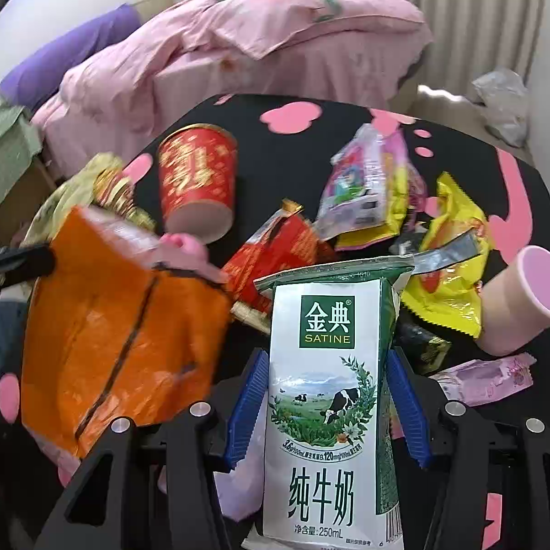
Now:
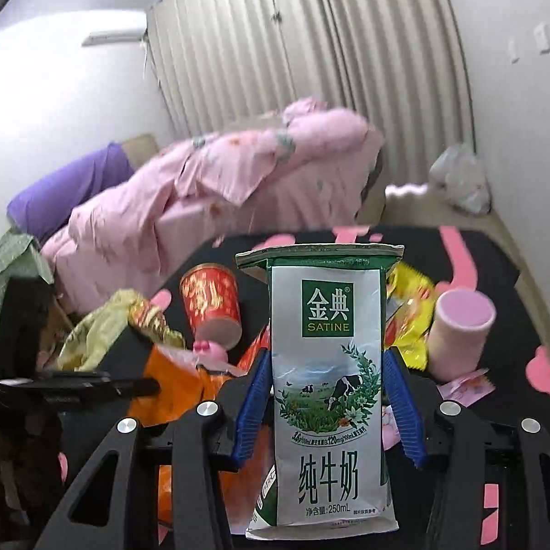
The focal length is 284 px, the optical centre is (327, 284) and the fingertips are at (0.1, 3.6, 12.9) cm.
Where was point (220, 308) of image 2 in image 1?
[206, 186]
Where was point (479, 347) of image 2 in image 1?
[539, 331]
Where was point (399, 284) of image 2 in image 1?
[452, 209]
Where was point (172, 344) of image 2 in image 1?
[136, 228]
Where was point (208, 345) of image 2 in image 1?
[182, 240]
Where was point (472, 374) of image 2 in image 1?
[519, 357]
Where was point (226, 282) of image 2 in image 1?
[222, 150]
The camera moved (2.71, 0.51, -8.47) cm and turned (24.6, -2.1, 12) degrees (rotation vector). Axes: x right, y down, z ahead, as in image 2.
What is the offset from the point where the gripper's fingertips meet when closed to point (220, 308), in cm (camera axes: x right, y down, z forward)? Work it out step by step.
Match in image 1: (206, 186)
Lens distortion: too large to triangulate
Estimated depth ≈ 26.8 cm
Right of the camera ≈ -10.7 cm
Down from the camera ≈ 2.3 cm
From the fingertips = (right, down, depth) − fingertips = (-10.7, 2.3, 26.8) − (0.1, 3.6, 12.9) = (-10.8, -1.3, 13.9) cm
Between the fingers? no
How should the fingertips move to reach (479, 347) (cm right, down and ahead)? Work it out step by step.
Match in image 1: (539, 331)
Lens distortion: too large to triangulate
Estimated depth ≈ 19.9 cm
Right of the camera ≈ 12.1 cm
Down from the camera ≈ 5.0 cm
From the fingertips = (right, down, depth) − fingertips = (12.1, 5.0, 19.9) − (0.1, 3.6, 12.9) = (12.0, 1.4, 7.0) cm
Between the fingers? no
